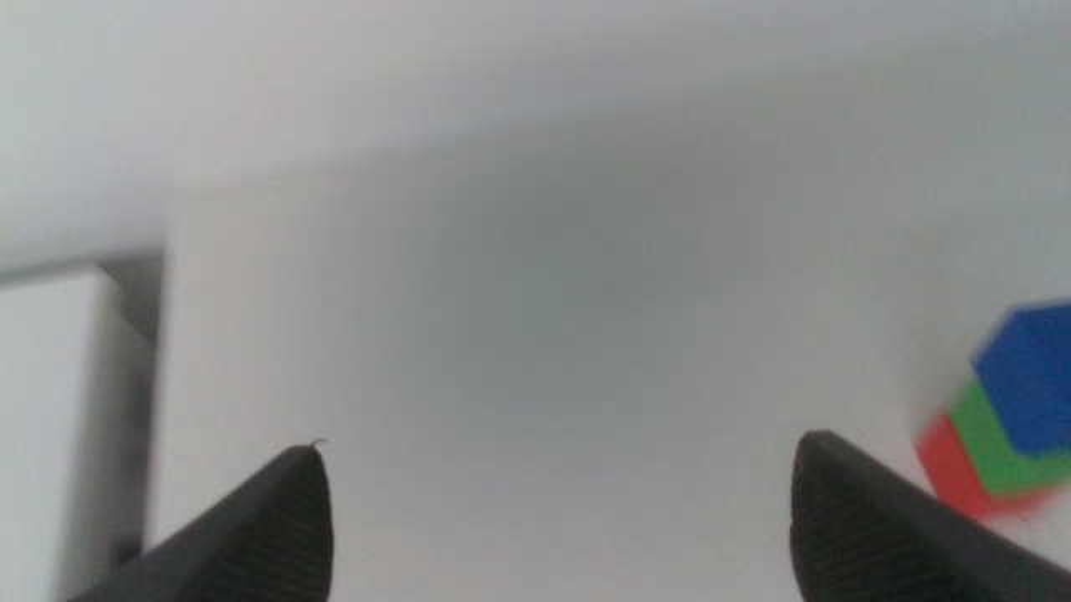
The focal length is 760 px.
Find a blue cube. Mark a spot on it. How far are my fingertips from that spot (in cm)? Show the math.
Where the fingertips would meet: at (560, 498), depth ≈ 11.9 cm
Blue cube: at (1021, 362), depth ≈ 34.7 cm
Forward = object depth − fingertip depth = 34.7 − 11.9 = 22.8 cm
Right of the fingertips ≈ 21.8 cm
Down from the fingertips ≈ -0.3 cm
Straight-line distance = √(forward² + right² + down²) = √(22.8² + 21.8² + (-0.3)²) = 31.5 cm
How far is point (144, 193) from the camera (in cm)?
61.7
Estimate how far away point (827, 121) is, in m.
0.608
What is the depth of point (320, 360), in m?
0.539
